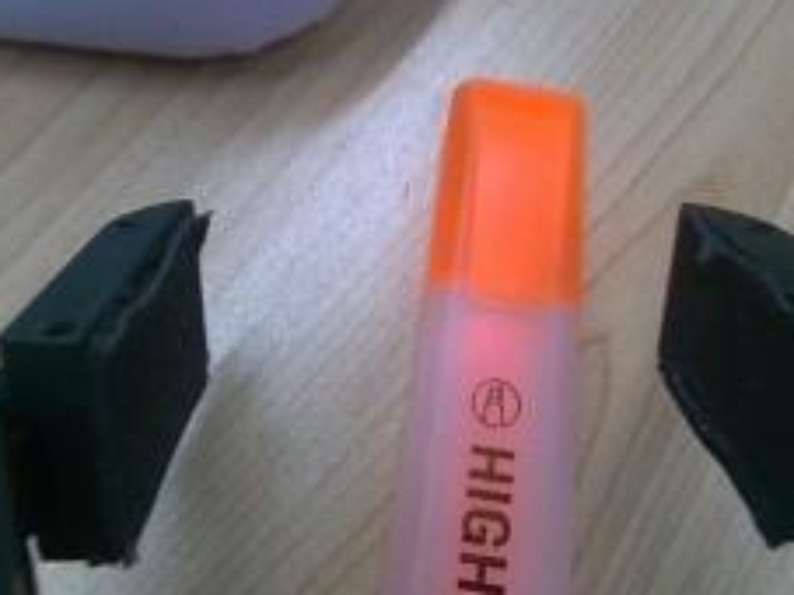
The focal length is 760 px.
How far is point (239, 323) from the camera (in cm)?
12.4
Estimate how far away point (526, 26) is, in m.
0.15
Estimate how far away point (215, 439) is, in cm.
11.6
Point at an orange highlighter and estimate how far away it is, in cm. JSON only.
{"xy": [477, 589], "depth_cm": 9.7}
